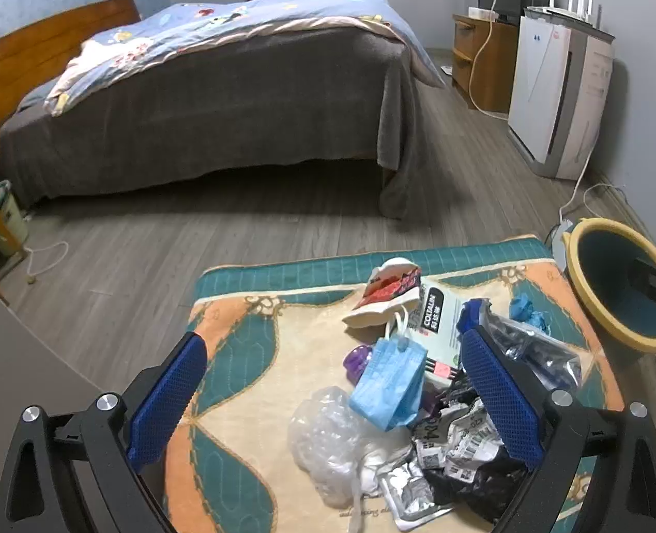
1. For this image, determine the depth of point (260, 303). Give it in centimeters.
39.0 cm
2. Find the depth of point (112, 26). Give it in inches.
60.9 in
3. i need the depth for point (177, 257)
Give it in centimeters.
81.0 cm
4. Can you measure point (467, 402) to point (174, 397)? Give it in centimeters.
23.4 cm
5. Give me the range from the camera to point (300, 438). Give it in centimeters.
24.9 cm
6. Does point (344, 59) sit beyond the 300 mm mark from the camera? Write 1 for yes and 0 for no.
1
